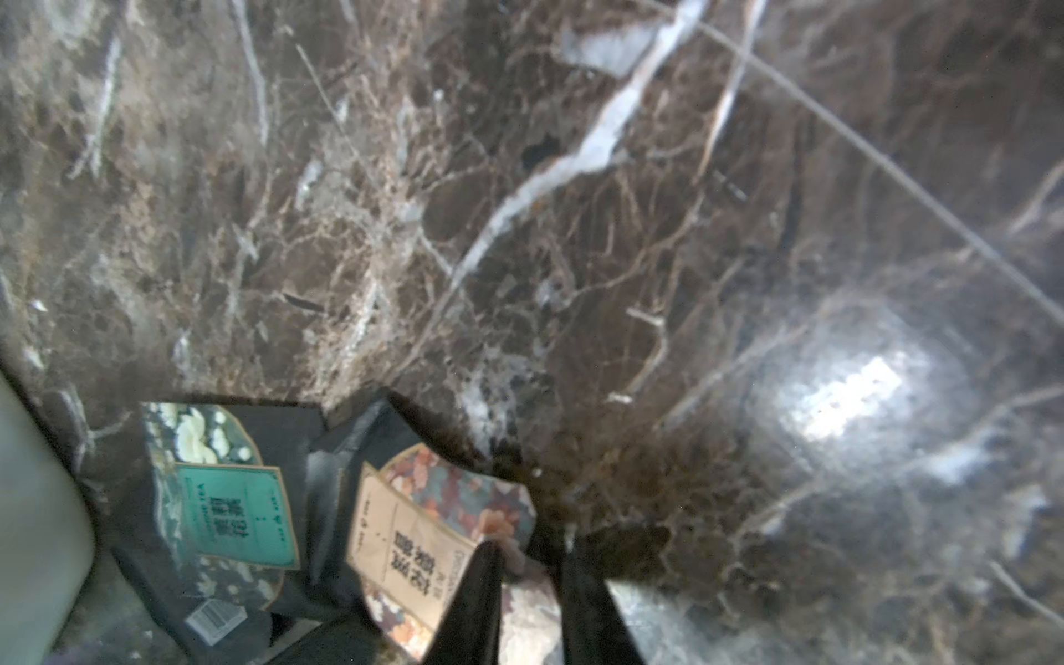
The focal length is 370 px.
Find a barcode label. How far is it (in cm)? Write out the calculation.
Location: (216, 622)
Edge pixels: (203, 601), (229, 632)
Span in the image = √((229 − 203)² + (632 − 601)²) = 40 px
Actual span ≈ 1.7 cm
Distance = focal length × actual span ÷ span in the image = 370 × 1.7 ÷ 40 = 15.7 cm
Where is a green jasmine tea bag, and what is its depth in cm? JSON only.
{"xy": [233, 514], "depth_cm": 13.2}
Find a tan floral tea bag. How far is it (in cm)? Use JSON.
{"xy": [414, 541], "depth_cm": 9.8}
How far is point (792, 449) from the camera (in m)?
0.074
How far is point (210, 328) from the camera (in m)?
0.131
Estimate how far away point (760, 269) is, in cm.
7.0
